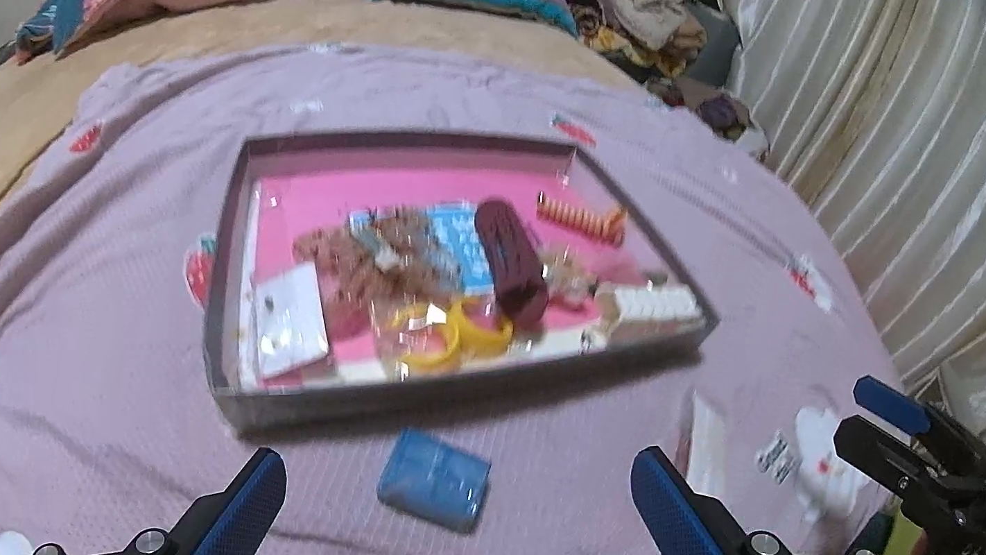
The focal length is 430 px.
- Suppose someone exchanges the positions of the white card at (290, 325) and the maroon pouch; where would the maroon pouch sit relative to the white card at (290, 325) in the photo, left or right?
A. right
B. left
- B
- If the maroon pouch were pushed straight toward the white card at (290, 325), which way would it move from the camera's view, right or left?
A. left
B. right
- A
